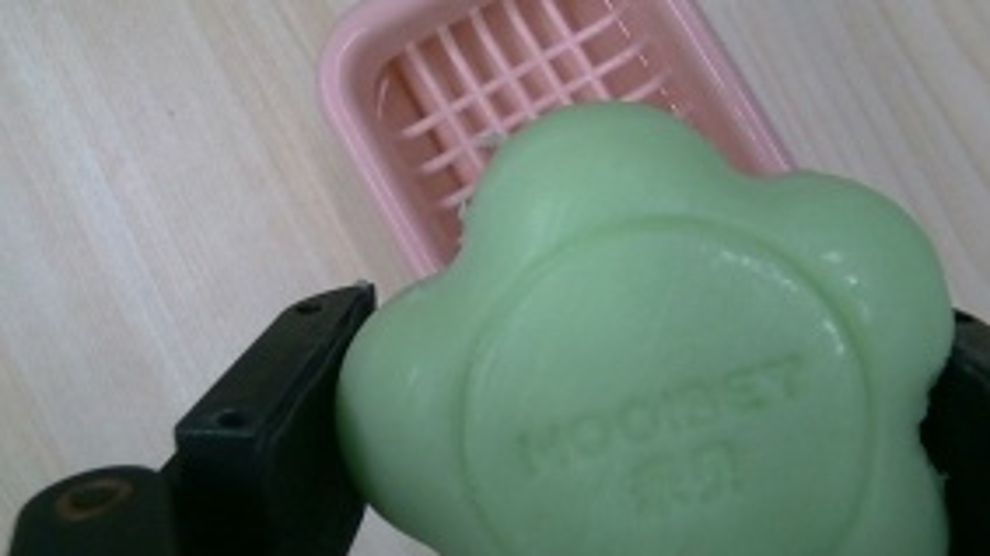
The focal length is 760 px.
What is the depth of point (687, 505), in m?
0.068
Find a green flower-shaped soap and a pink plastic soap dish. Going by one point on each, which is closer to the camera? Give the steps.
Green flower-shaped soap: at (634, 393), depth ≈ 6.7 cm
Pink plastic soap dish: at (547, 22), depth ≈ 18.5 cm
Comparison: 6.7 < 18.5
Answer: green flower-shaped soap
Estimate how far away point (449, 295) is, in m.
0.072
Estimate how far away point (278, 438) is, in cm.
6.8
